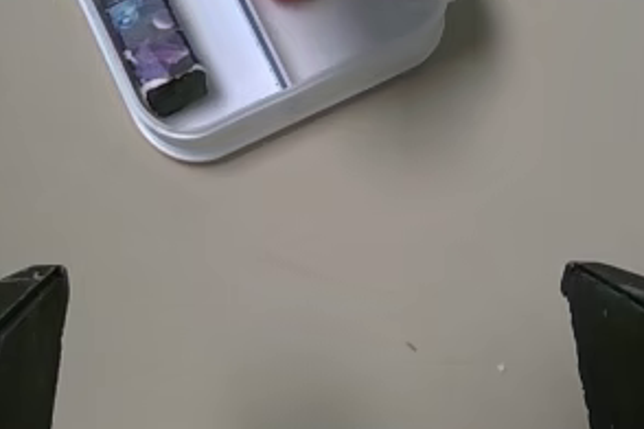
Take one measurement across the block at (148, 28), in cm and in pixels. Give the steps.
Real size ≈ 1.6 cm
Endpoints: (116, 45), (175, 16)
Size in pixels = √((175 − 116)² + (45 − 16)²) = 66 px
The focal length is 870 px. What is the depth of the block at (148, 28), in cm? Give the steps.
Depth = focal length × real size / size in pixels = 870 × 1.6 / 66 = 21.1 cm
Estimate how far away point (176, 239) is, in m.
0.212
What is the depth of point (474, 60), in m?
0.215
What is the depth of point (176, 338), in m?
0.206
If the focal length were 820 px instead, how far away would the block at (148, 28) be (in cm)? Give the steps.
Depth = focal length × real size / size in pixels = 820 × 1.6 / 66 = 19.9 cm
